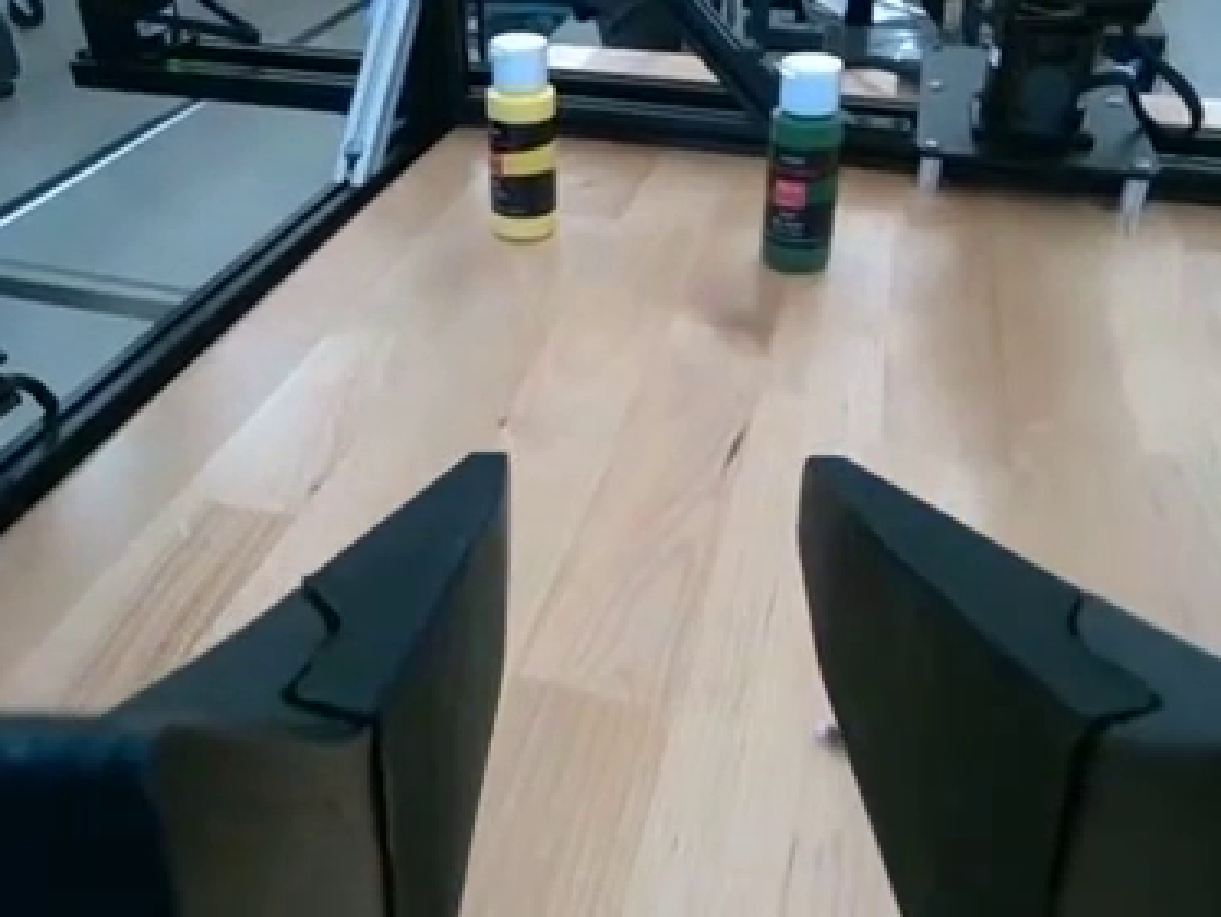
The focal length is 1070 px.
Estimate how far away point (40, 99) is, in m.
3.23
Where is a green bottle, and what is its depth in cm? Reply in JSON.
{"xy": [800, 165], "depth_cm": 48.7}
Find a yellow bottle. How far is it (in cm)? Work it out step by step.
Location: (522, 139)
Opposite edges: (522, 34), (522, 240)
Apparent span = 240 - 34 = 206 px
Actual span ≈ 10.2 cm
Distance = focal length * actual span / apparent span = 1070 * 10.2 / 206 = 53.0 cm
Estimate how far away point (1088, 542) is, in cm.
35.0
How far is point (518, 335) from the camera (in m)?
0.47
